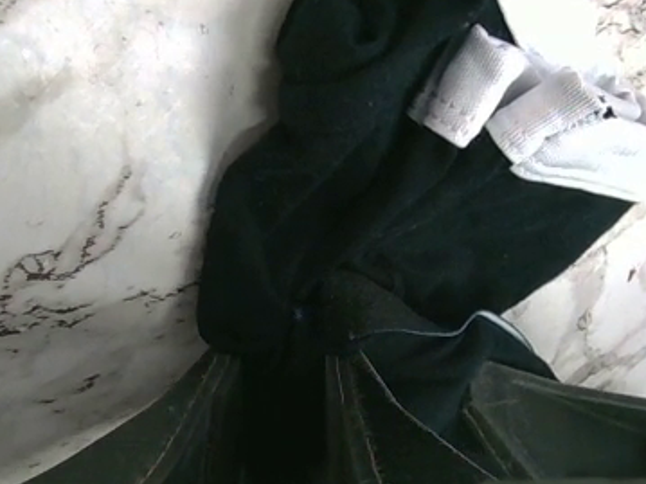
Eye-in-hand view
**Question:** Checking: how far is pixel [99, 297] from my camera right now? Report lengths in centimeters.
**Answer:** 12.6 centimeters

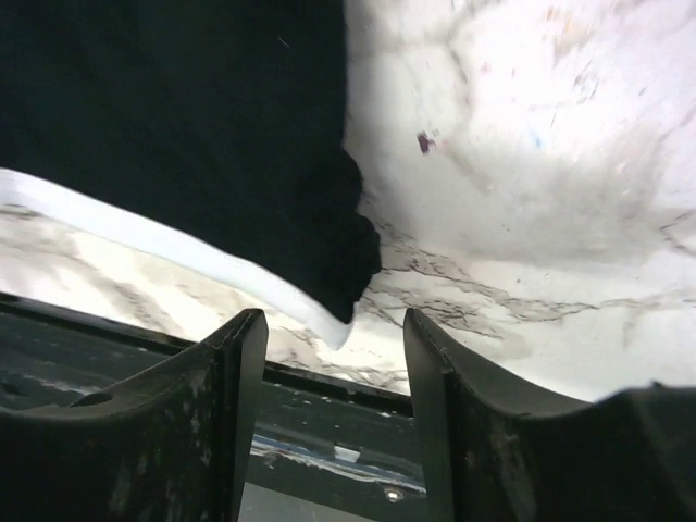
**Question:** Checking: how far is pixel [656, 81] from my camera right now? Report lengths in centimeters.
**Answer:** 12.7 centimeters

